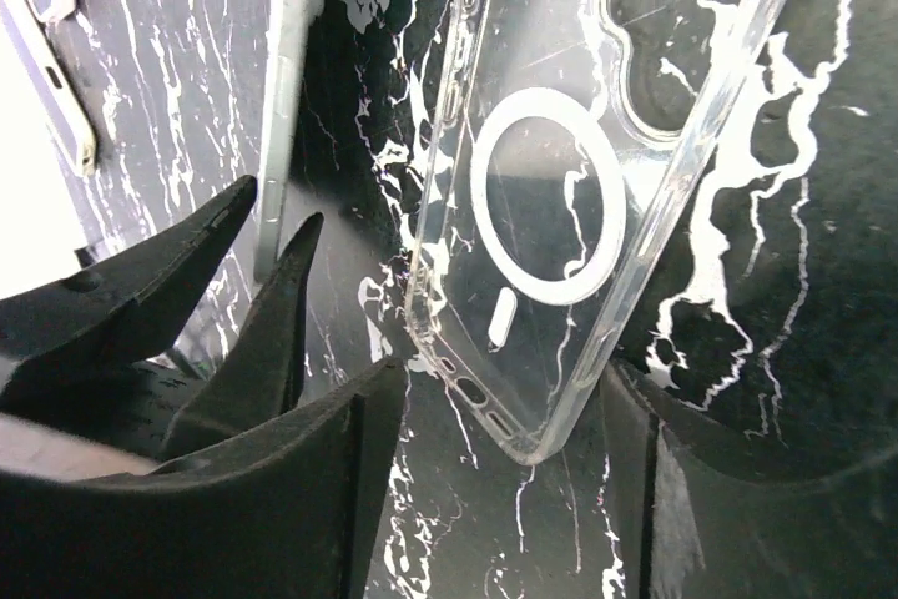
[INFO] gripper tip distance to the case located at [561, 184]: 5.2 cm
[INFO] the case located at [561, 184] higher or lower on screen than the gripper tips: higher
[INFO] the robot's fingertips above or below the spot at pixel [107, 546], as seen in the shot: above
